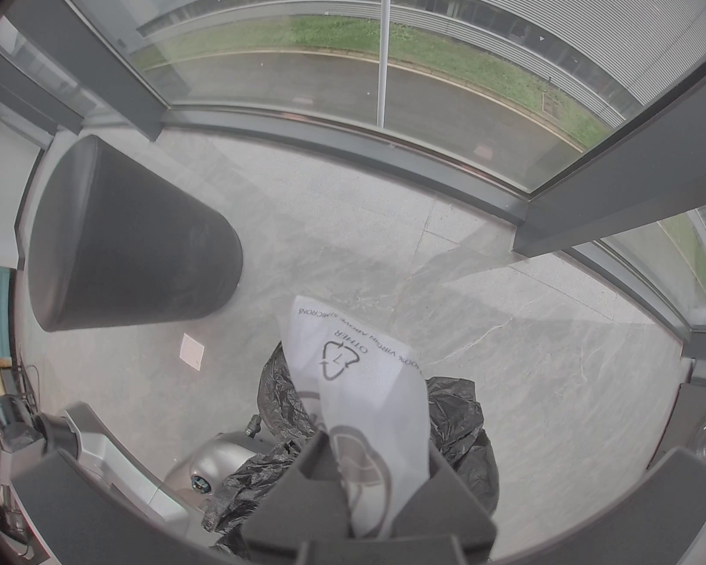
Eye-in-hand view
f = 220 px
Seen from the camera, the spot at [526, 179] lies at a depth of 44.7 cm.
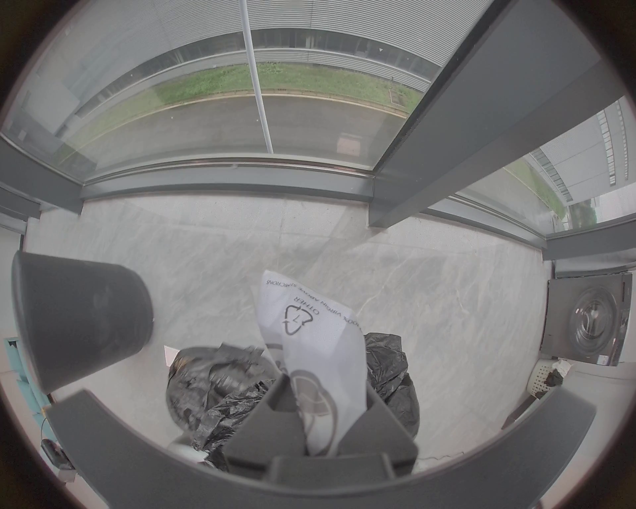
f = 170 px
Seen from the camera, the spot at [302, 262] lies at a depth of 49.1 cm.
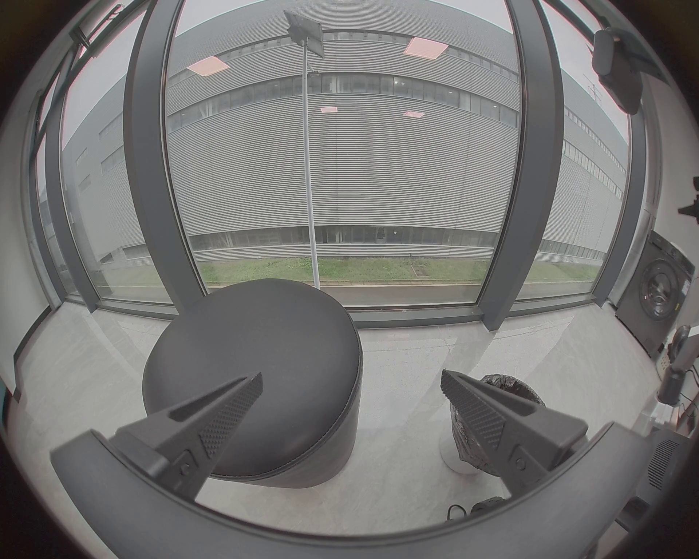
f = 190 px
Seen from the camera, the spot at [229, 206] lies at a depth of 60.9 cm.
